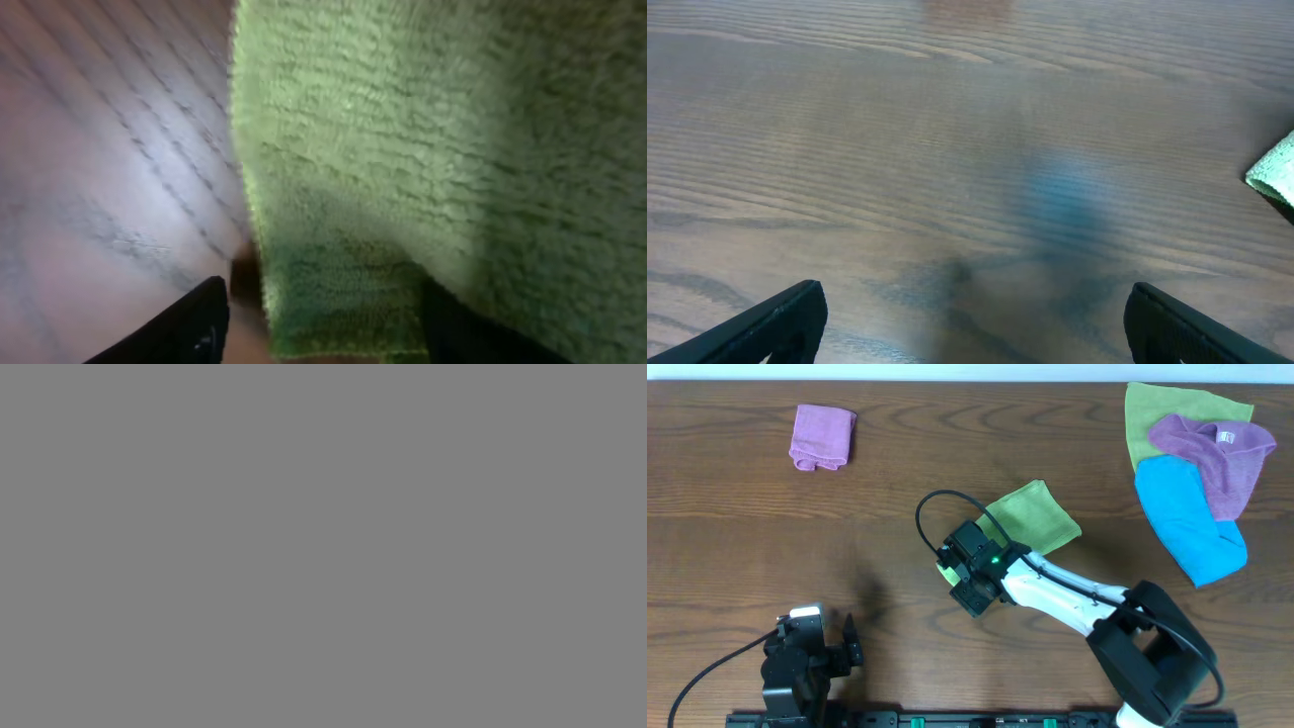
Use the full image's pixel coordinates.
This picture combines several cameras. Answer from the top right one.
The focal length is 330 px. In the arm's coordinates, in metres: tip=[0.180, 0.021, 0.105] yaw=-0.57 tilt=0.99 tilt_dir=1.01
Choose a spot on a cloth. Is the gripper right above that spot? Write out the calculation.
Cloth: at (1277, 165)
Going straight down, the gripper lands at: (971, 338)
Error right in the image ≈ 0.216 m
Error up in the image ≈ 0.110 m
Image right, in the arm's axes = (cos(yaw), sin(yaw)) = (cos(-0.57), sin(-0.57)) = (0.842, -0.540)
Image up, in the arm's axes = (-sin(yaw), cos(yaw)) = (0.540, 0.842)
Move = error right × image right + error up × image up = 0.216 × (0.842, -0.540) + 0.110 × (0.540, 0.842) = (0.241, -0.024) m
Goal = tip + move = (0.180, 0.021) + (0.241, -0.024) = (0.421, -0.003) m
Distance to move = √(0.241² + (-0.024)²) = 0.242 m
Lined up (within 0.02 m)? 0.242 ≥ 0.02, so no
